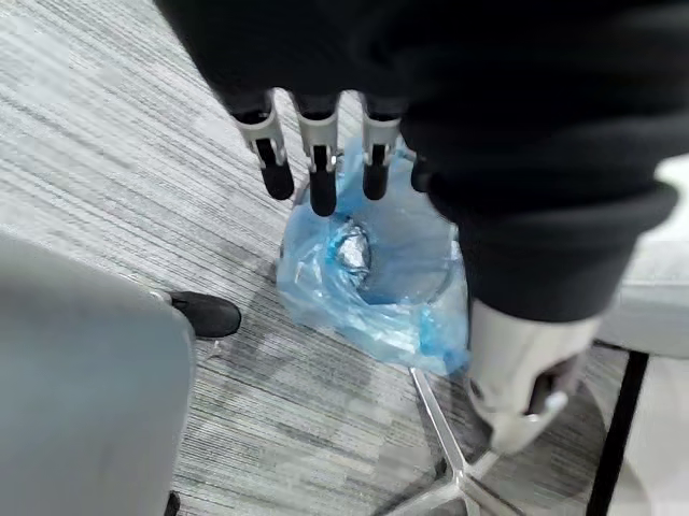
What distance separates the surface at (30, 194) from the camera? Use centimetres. Somewhere near 45.7 cm.
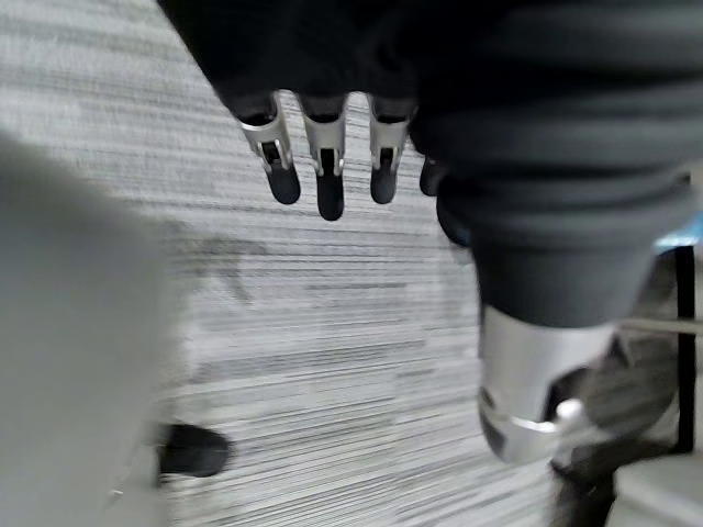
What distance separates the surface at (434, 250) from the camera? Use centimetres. Somewhere near 71.0 cm.
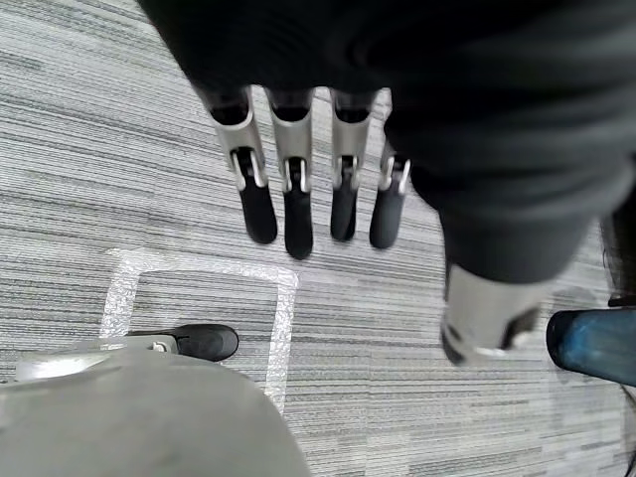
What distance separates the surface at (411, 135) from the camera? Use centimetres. Somewhere near 5.6 cm.
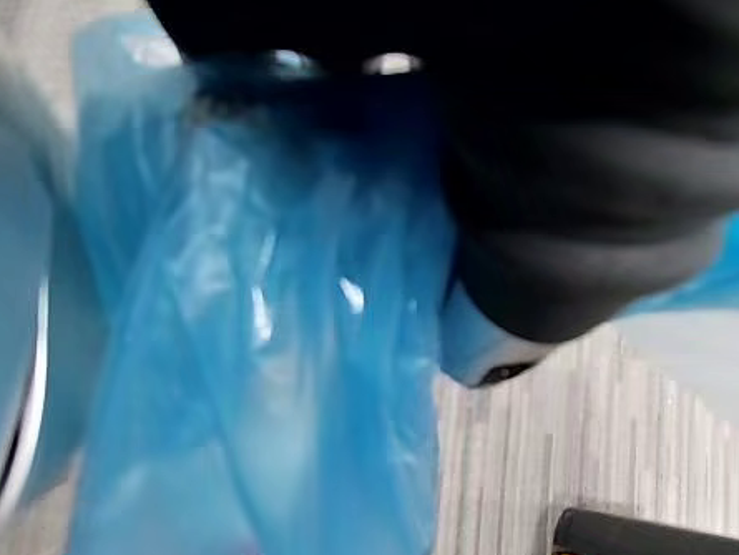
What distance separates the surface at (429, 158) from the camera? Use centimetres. Somewhere near 8.2 cm.
